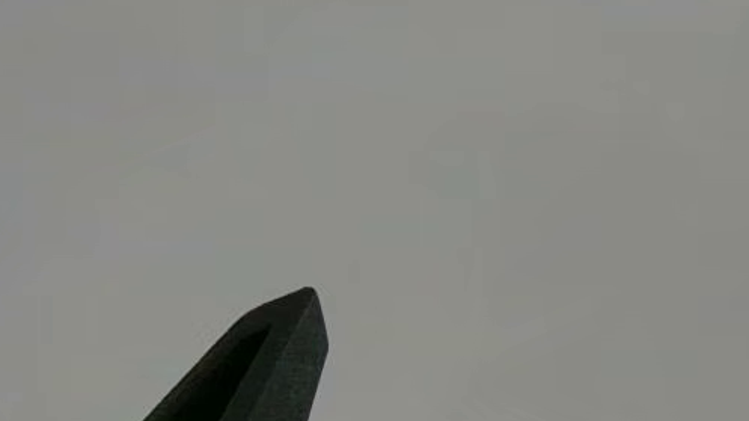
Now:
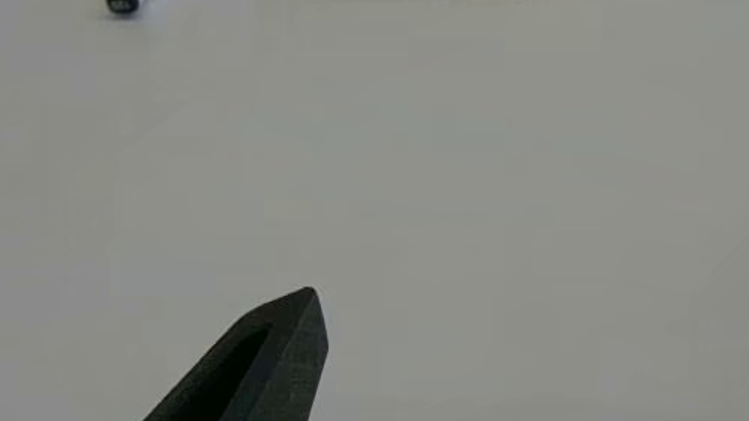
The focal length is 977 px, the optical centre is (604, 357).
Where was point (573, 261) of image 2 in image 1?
[619, 54]
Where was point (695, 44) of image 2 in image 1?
out of view
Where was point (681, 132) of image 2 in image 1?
out of view
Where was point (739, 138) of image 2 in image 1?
out of view
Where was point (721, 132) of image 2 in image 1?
out of view
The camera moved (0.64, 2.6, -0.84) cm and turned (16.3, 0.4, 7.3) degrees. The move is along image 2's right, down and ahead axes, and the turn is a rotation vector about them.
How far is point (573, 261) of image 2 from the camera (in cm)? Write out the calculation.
In image 1: (619, 54)
Lens distortion: small
Corrected for the turn = (619, 54) rotated by (-16.3, -0.4, -7.3) degrees = (592, 341)
Parallax in y = 341 - 261 = 80 px
Pixels from centre = 341 - 357 = -16 px
Depth = (focal length × move down - pixels from centre × move ahead) / parallax = (977 × 2.6 - (-16) × (-0.84)) / 80 = (2540.2 - 13.44) / 80 = 2526.76 / 80 = 31.6 cm
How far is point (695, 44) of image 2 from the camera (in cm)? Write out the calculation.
In image 1: out of view, so can't triangulate
Depth ≈ 43.4 cm
